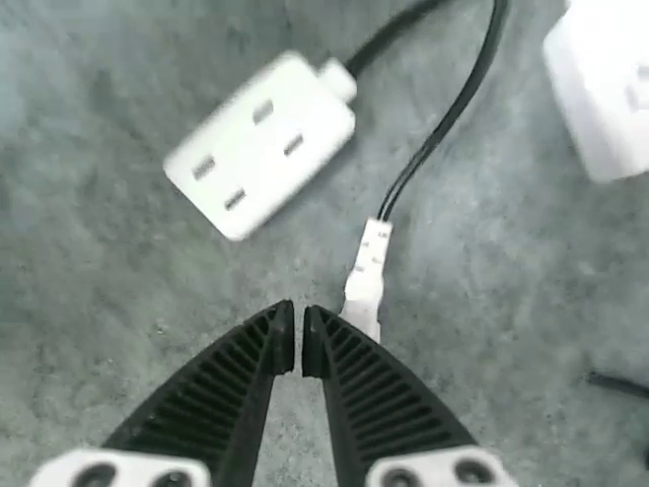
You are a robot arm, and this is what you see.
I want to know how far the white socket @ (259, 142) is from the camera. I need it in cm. 12.2 cm
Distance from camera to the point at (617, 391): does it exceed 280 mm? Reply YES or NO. NO
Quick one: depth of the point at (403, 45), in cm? 14.0 cm
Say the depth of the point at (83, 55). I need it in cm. 13.9 cm
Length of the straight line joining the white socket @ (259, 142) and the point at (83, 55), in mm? 66 mm
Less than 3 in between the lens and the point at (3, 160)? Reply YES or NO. NO
